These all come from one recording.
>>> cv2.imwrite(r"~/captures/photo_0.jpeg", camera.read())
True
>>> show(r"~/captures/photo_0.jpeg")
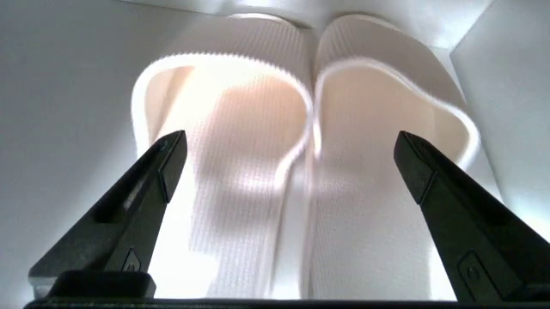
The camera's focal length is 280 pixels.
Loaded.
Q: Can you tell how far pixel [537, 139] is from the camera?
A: Around 0.179 metres.
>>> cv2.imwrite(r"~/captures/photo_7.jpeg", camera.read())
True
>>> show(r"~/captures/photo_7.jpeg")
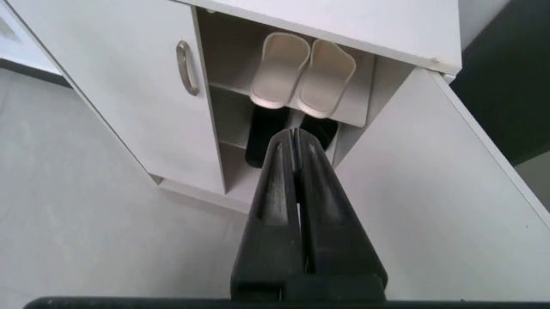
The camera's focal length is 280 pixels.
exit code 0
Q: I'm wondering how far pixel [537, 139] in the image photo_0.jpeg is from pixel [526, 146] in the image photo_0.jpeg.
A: Around 0.009 metres.
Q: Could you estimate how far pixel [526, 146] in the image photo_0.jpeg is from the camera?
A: Around 0.188 metres.
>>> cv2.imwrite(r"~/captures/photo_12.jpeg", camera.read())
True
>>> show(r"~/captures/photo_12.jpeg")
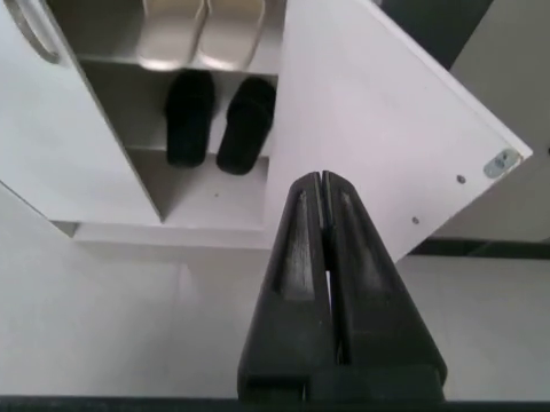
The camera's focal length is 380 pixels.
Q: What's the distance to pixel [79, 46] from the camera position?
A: Around 0.547 metres.
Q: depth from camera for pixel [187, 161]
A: Around 0.727 metres.
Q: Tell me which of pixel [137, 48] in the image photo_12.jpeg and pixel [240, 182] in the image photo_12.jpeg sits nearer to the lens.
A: Pixel [137, 48] in the image photo_12.jpeg.
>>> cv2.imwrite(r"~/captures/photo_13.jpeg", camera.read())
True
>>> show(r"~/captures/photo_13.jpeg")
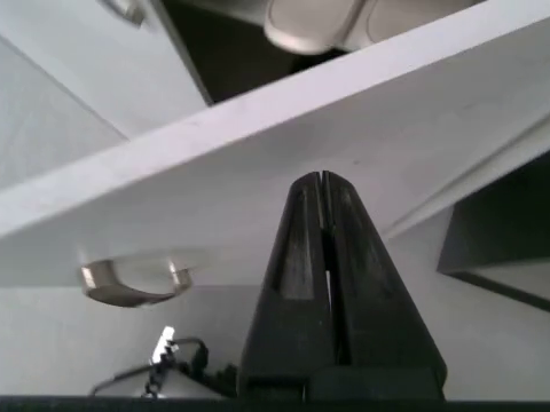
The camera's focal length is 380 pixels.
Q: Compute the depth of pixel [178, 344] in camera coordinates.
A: Around 0.943 metres.
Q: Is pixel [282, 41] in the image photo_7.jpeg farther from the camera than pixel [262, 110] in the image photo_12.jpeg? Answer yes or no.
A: No.
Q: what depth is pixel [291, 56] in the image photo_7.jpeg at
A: Around 0.530 metres.
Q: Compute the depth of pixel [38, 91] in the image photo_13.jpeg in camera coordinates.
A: Around 0.966 metres.
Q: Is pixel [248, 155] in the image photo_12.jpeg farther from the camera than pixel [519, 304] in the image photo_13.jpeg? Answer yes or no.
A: No.
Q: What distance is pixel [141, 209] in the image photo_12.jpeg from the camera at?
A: Around 0.854 metres.
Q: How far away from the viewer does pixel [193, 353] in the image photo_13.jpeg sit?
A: Around 0.924 metres.
